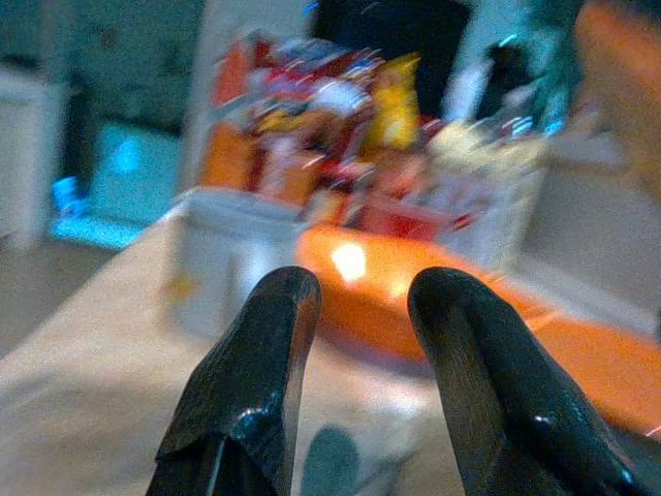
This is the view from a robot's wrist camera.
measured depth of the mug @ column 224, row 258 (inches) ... 9
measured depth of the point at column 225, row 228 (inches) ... 9
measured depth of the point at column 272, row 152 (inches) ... 23
